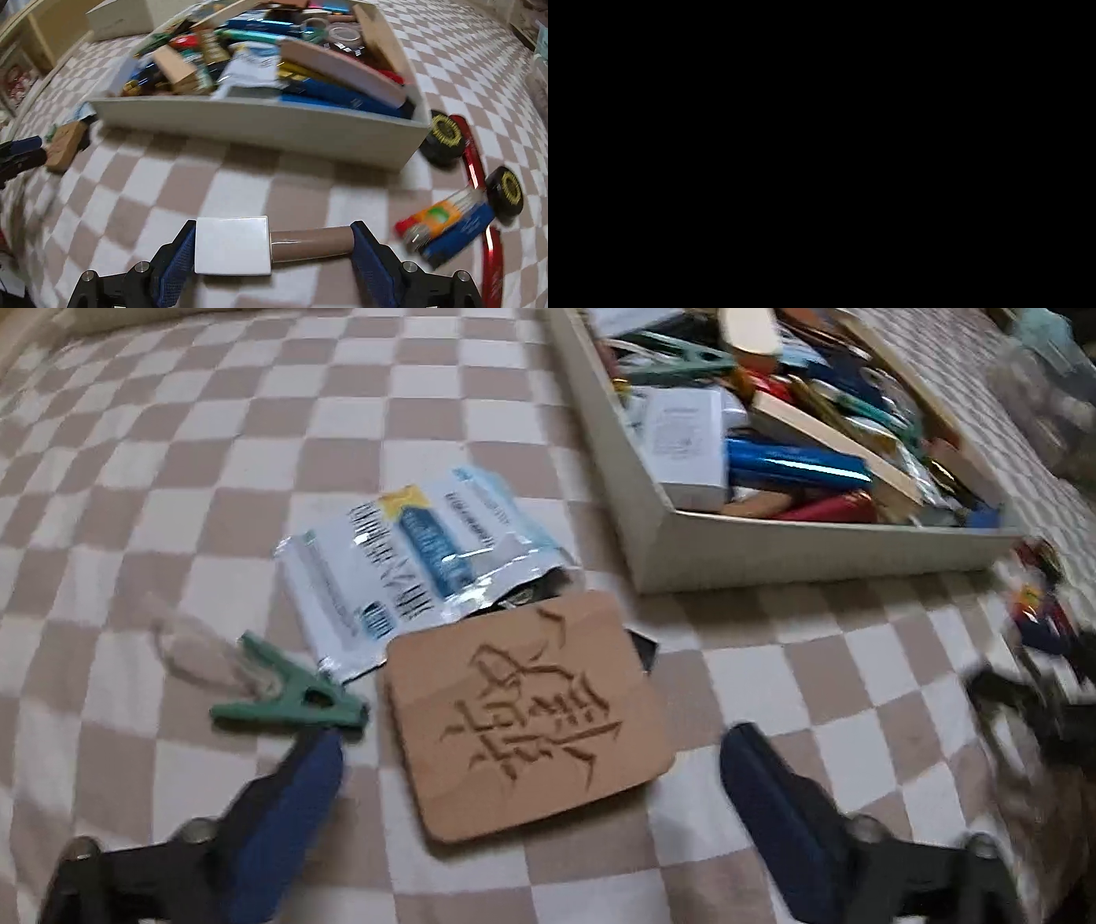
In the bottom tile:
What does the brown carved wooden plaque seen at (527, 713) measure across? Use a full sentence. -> Side to side, the width of the brown carved wooden plaque seen at (527, 713) is about 7.6 centimeters.
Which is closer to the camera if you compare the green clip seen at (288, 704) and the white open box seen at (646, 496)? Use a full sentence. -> Depth-wise, of the green clip seen at (288, 704) and the white open box seen at (646, 496), the nearer is the green clip.
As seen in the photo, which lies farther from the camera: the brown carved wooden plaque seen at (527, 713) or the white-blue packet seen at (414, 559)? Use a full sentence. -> Of the brown carved wooden plaque seen at (527, 713) and the white-blue packet seen at (414, 559), the more remote from the camera is the white-blue packet.
